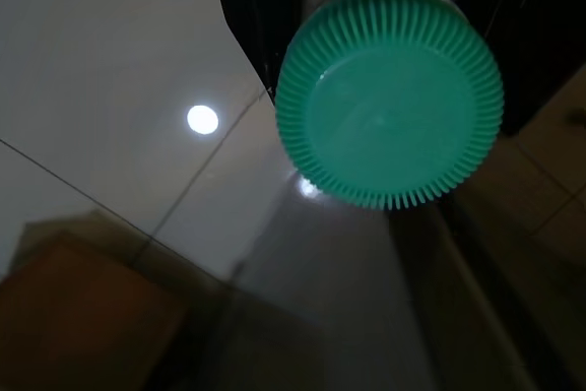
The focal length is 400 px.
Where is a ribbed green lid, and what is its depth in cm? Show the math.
Location: (390, 88)
Edges: (276, 97), (502, 97)
Apparent size = 502 - 276 = 226 px
Physical size ≈ 3.4 cm
Depth = focal length * physical size / apparent size = 400 * 3.4 / 226 = 6.0 cm
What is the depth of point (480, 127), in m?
0.06
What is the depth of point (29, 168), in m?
0.70
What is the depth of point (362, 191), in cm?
6.8
